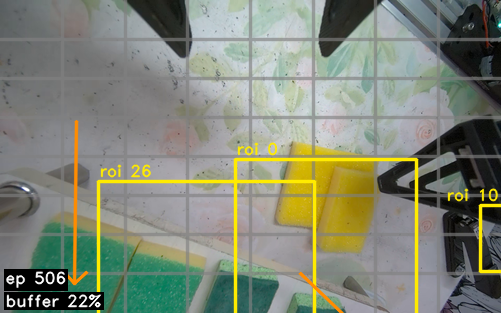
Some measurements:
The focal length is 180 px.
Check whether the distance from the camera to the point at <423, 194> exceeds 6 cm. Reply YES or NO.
YES.

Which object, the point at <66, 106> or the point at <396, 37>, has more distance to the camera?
point at <396, 37>

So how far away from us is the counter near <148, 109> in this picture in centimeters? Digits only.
21.4

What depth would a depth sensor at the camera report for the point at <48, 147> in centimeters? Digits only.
20.3

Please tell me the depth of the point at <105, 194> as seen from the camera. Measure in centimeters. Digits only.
22.3

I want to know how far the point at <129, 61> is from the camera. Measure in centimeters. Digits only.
20.2

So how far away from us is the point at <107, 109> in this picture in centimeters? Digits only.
20.7

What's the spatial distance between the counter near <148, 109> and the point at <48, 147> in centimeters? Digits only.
11.8

